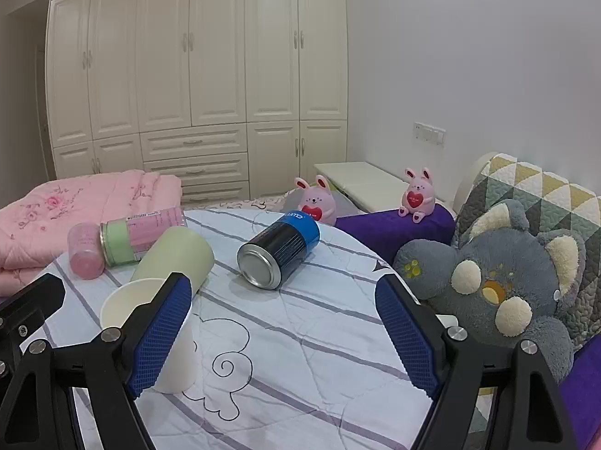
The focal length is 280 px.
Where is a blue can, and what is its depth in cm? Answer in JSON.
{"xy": [267, 258], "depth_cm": 31.4}
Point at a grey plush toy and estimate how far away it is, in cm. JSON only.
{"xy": [510, 283], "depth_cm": 47.6}
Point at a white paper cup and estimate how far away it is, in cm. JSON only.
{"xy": [178, 374], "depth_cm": 18.5}
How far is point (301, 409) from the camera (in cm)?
18.1
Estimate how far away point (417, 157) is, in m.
1.35
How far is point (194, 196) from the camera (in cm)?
202.3
